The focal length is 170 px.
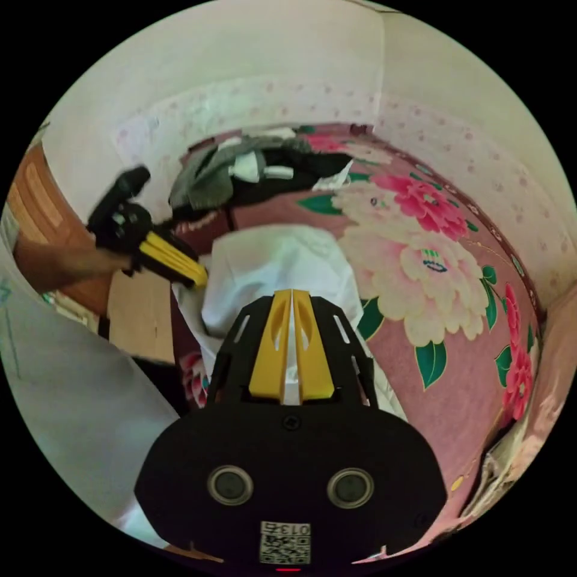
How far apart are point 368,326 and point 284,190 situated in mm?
637

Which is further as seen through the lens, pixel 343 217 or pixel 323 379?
pixel 343 217

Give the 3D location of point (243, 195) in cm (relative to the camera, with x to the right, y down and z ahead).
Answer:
(-19.6, -40.9, 62.8)

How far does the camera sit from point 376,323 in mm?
385

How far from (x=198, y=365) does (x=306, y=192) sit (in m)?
0.753

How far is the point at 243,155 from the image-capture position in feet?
2.016

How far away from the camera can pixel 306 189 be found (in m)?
0.675

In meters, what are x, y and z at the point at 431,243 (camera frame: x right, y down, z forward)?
(0.603, -0.208, 0.542)

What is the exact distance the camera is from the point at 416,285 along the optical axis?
1.442 ft

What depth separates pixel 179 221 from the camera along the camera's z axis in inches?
23.74

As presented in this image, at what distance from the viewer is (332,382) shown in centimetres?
6.2

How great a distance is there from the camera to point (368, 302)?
413 mm

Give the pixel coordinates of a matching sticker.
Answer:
(285,542)

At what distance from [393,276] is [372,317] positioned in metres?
0.167

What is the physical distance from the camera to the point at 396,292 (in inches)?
16.84

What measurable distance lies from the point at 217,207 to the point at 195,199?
4.09 inches

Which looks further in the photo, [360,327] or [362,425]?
[360,327]

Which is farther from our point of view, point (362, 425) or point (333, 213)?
point (333, 213)
